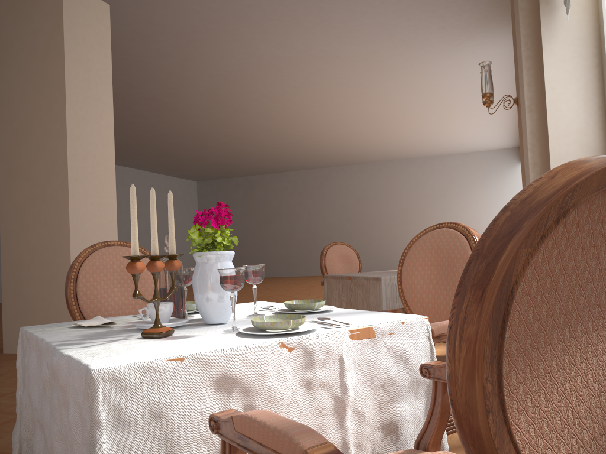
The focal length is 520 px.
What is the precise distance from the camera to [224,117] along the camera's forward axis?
1187 centimetres

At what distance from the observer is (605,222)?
0.59 metres

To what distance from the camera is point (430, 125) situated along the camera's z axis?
44.3ft

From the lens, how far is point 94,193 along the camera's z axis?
526 centimetres

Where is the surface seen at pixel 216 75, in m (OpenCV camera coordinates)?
(-1.50, -2.74, 9.11)

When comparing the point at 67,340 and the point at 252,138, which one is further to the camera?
the point at 252,138

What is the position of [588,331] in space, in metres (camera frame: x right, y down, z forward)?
(0.34, 0.12, 0.62)

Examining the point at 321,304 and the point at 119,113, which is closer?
the point at 321,304

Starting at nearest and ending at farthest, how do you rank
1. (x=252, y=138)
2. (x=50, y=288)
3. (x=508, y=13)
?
(x=50, y=288) → (x=508, y=13) → (x=252, y=138)

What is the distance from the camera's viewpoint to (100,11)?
18.1 ft

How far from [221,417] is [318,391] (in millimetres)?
311

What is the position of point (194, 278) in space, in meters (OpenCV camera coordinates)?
(-0.26, 0.11, 1.26)

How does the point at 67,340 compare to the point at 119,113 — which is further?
the point at 119,113

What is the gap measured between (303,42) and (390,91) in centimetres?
316

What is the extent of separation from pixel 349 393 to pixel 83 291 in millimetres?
1274

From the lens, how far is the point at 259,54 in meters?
8.22

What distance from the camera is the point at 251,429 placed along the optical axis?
0.70 meters

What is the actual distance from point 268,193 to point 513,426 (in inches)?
783

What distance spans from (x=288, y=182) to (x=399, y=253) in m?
4.99

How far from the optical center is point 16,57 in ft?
17.1

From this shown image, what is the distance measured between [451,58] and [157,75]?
4.98 metres

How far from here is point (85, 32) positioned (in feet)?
17.3

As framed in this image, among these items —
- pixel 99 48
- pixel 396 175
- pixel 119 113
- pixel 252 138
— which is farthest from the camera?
pixel 396 175
